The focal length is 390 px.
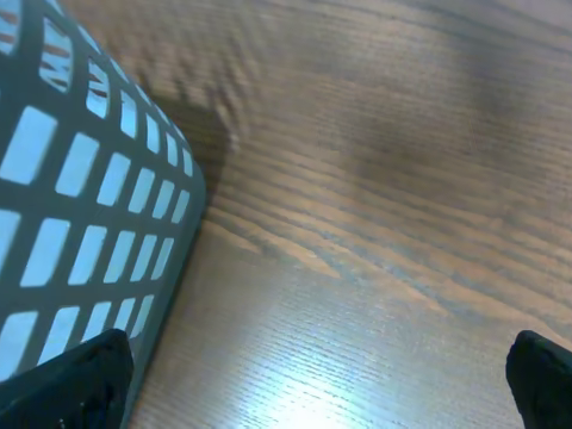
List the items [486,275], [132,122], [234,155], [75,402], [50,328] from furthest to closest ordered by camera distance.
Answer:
[234,155] → [486,275] → [132,122] → [50,328] → [75,402]

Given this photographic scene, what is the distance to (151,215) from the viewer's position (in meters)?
0.217

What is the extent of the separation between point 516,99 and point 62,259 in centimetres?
28.6

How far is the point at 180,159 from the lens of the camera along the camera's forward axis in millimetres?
240

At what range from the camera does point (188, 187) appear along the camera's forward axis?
0.255m

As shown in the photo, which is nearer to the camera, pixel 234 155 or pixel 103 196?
pixel 103 196

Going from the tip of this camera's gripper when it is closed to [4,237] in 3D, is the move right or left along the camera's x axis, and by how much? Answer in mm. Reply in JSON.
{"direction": "left", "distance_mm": 100}

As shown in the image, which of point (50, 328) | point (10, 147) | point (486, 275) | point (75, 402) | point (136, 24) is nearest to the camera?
point (75, 402)

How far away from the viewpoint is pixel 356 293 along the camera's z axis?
26.2cm

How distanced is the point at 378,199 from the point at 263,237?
8.7 cm

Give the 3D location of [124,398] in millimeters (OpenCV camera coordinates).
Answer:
(-39, 45, 97)

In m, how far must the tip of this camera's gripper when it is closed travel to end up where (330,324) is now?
0.175

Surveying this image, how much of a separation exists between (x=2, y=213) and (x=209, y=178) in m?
0.180

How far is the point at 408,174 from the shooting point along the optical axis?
268mm

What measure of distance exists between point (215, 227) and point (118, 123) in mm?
134

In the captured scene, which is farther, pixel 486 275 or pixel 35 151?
pixel 486 275

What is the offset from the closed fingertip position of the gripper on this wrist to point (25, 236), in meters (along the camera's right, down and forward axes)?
(-0.098, -0.026, 0.048)

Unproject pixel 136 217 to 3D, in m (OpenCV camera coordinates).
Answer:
(-0.076, 0.002, 0.204)

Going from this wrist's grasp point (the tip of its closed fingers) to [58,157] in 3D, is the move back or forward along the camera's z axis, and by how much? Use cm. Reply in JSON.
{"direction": "forward", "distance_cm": 5.2}

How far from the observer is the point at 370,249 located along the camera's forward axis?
26.6 centimetres

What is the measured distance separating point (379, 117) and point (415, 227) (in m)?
0.085

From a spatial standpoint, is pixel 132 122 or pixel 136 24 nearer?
pixel 132 122

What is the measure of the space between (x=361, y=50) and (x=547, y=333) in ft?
0.775

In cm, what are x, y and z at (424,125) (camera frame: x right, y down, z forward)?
(10.0, -6.4, 27.1)

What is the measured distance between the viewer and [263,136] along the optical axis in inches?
11.87

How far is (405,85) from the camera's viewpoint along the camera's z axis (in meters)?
0.280

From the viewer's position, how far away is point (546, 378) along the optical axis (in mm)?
75
